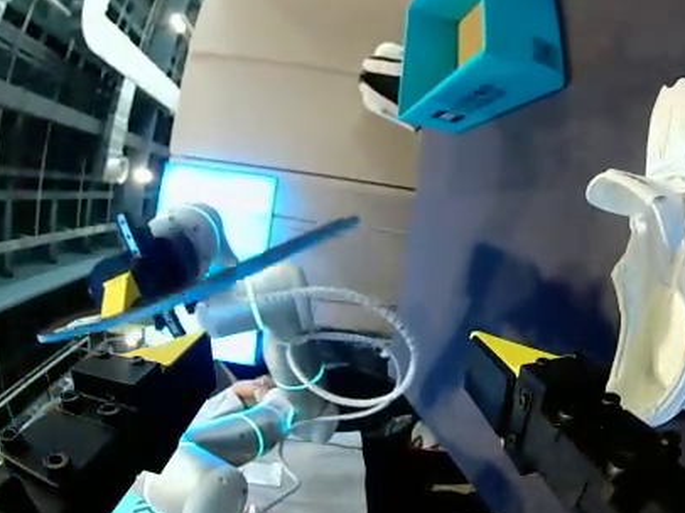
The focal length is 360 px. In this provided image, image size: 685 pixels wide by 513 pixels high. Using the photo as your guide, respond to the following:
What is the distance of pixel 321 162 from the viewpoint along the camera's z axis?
6.593 feet

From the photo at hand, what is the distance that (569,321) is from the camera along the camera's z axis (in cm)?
37.2

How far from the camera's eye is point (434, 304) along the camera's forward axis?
2.574 ft

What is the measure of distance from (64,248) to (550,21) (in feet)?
21.363

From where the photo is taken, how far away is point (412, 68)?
0.703 metres

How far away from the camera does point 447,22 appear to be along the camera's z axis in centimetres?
69.6

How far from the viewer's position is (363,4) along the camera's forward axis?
1839mm

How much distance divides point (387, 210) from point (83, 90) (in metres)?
5.014

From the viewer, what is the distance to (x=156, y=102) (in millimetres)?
5231

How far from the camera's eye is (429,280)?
32.45 inches

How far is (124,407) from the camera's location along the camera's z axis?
63 millimetres

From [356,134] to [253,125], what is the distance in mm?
609

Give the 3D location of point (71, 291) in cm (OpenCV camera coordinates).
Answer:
(-446.2, 74.3, 464.9)

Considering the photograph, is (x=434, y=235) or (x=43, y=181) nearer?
(x=434, y=235)

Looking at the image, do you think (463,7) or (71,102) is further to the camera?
(71,102)

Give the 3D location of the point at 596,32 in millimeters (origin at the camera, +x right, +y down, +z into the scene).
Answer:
(332, -272, 301)

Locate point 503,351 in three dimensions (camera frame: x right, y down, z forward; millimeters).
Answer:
(47, 30, 96)

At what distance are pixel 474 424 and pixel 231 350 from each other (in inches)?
62.14

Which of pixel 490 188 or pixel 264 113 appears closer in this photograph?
pixel 490 188

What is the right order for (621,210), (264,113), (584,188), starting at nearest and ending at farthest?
(621,210)
(584,188)
(264,113)

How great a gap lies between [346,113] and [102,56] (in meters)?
3.751

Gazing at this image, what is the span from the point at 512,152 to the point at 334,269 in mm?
1662

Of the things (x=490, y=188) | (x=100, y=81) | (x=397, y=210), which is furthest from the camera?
(x=100, y=81)
